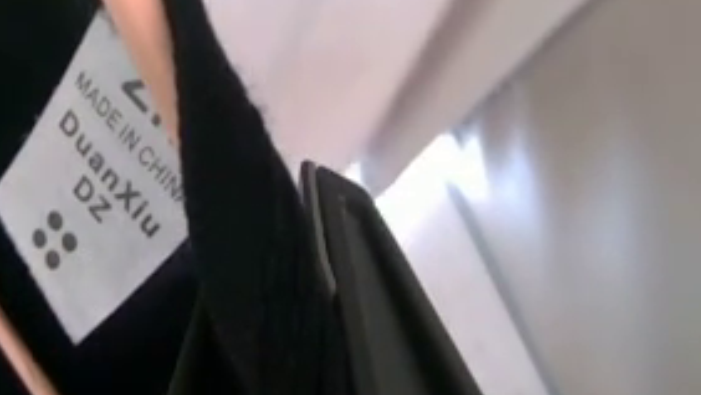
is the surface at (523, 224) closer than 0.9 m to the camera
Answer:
no
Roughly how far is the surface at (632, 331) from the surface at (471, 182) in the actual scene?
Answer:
about 0.4 m
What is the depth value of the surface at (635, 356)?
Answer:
about 1.3 m
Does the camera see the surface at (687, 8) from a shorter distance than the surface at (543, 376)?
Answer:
yes
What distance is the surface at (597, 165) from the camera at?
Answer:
about 1.3 m
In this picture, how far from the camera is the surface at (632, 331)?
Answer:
about 1.3 m
